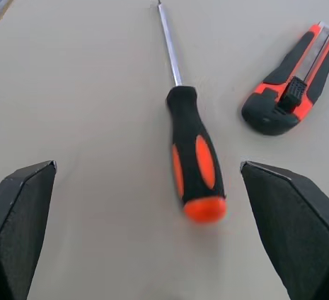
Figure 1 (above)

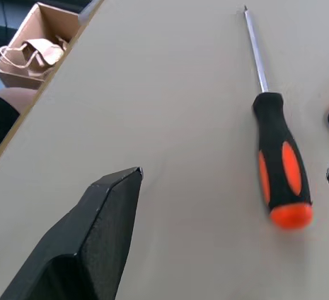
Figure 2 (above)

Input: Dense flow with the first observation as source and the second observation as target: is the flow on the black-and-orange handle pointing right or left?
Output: right
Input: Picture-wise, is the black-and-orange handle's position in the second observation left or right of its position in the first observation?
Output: right
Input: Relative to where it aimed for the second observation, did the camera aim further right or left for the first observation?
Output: right
